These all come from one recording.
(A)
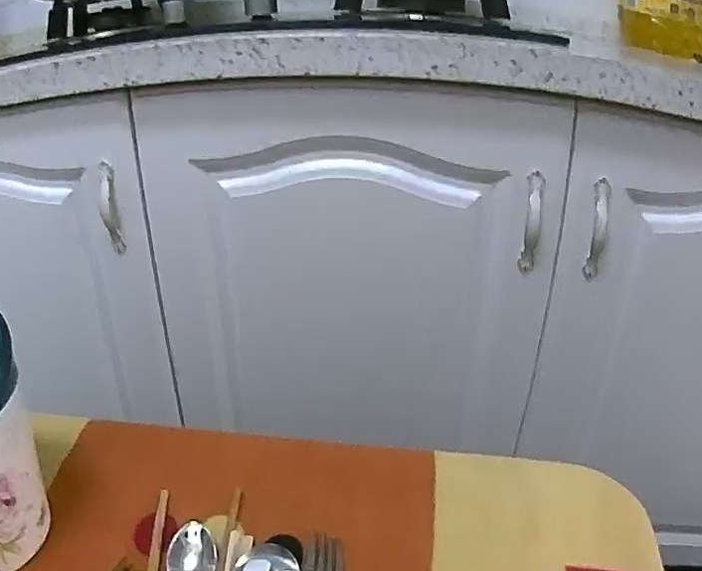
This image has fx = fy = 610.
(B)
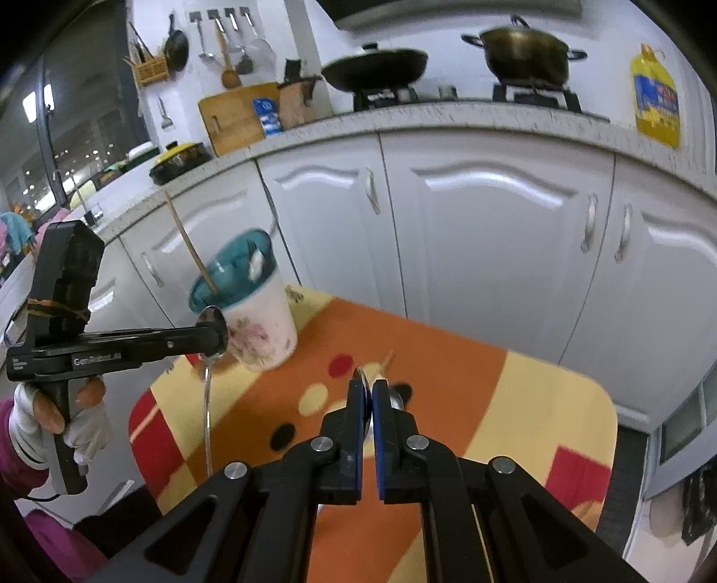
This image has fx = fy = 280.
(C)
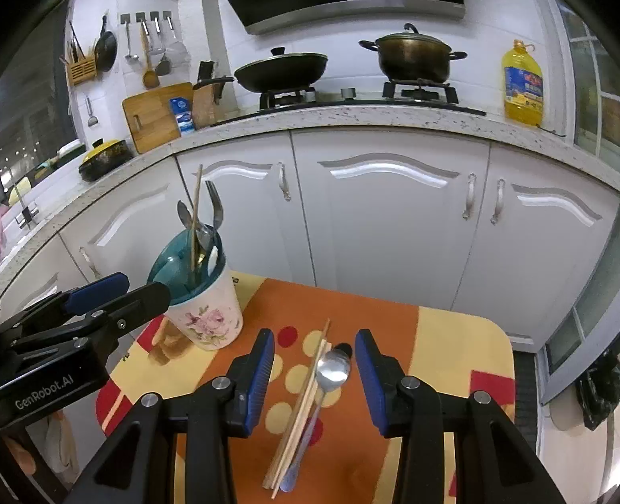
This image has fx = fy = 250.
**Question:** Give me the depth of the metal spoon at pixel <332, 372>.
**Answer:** 25.6 centimeters

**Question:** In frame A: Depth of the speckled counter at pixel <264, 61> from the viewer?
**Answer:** 54.9 centimeters

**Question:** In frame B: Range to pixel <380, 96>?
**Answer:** 64.5 centimeters

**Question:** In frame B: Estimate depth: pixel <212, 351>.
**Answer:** 19.0 centimeters

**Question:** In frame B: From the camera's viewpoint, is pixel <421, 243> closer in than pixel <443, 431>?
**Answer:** no

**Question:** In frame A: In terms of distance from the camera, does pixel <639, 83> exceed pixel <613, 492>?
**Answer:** yes

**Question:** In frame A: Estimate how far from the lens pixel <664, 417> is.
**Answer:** 70.5 centimeters

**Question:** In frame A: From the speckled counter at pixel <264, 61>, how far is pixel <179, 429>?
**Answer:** 34.4 centimeters

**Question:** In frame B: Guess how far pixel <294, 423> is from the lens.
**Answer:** 27.6 centimeters

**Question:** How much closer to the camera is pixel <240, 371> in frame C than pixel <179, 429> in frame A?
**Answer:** 34.8 centimeters

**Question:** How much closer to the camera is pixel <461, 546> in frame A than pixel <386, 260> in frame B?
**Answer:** 35.9 centimeters

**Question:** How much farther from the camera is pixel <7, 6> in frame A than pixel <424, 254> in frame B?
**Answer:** 46.8 centimeters

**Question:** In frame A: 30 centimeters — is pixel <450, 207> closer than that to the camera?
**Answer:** no

